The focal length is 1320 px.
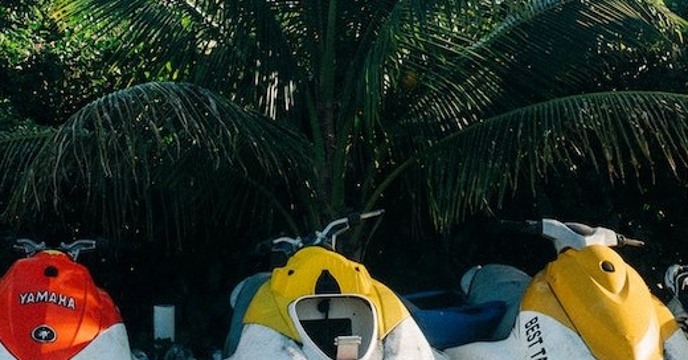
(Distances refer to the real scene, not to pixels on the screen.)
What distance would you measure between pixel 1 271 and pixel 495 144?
364cm

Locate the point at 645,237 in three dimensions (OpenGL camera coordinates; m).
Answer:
(2.27, -0.43, -9.90)

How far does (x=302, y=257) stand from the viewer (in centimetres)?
725

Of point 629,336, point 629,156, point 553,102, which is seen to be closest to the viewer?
point 629,336

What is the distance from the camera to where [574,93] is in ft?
30.6

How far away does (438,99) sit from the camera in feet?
29.2

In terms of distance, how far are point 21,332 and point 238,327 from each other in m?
1.18

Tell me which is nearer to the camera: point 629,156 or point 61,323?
point 61,323

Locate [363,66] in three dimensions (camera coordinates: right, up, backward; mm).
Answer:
(128, 742, -8682)

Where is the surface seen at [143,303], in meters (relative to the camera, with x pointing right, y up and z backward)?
(-1.46, -0.90, -9.75)

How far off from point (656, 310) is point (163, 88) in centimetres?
298

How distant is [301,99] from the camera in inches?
359

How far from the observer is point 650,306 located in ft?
23.3

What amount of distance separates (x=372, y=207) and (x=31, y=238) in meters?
2.33

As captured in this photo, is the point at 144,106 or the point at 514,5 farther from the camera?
the point at 514,5

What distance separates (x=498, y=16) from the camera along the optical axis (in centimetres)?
925

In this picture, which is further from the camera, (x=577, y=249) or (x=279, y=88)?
(x=279, y=88)

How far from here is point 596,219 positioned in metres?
9.74

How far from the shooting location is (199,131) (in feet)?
24.4

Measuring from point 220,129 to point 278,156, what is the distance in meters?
0.59

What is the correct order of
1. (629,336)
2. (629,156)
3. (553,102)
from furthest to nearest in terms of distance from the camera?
(629,156) → (553,102) → (629,336)

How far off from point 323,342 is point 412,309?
0.80m

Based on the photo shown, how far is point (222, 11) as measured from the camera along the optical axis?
349 inches
